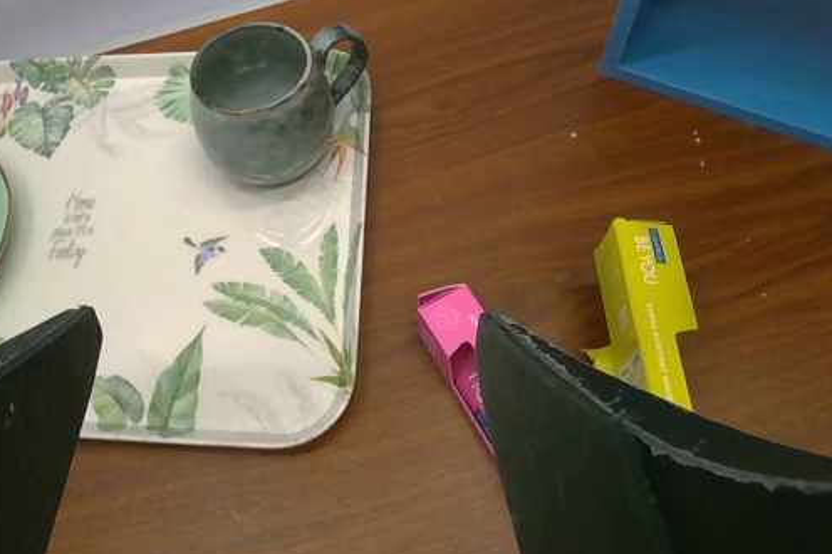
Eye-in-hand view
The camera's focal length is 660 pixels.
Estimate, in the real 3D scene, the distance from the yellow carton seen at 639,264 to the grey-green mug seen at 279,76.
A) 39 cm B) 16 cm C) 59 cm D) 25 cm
D) 25 cm
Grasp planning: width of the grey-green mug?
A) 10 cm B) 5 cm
A) 10 cm
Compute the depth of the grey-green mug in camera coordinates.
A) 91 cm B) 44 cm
B) 44 cm
